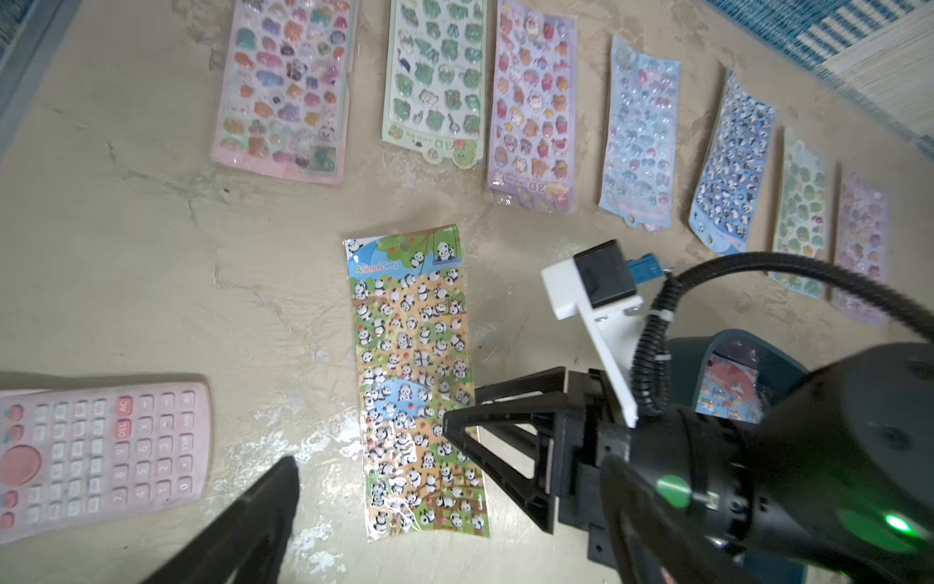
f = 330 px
### With pixel x growing to the right, is the gripper's x-coordinate larger or smaller than the pink calculator's in the camera image?
larger

### Should a person facing the camera turn left to look at the pink calculator?
no

